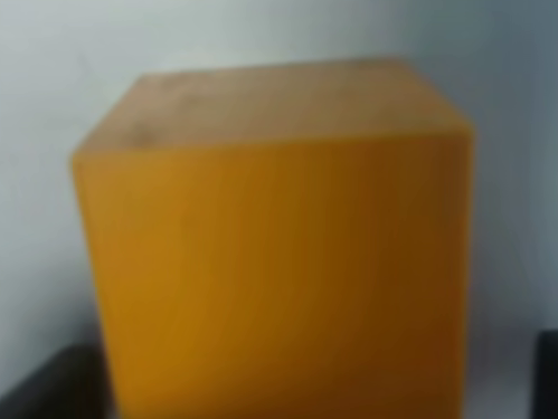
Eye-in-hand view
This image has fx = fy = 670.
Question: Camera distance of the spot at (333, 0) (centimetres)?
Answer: Looks like 10.0 centimetres.

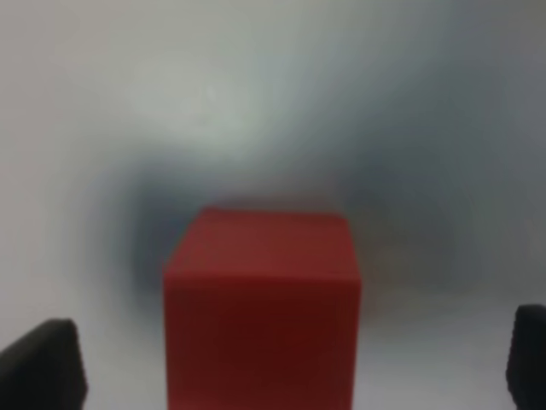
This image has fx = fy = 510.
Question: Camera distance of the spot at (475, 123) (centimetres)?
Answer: Looks like 12.7 centimetres.

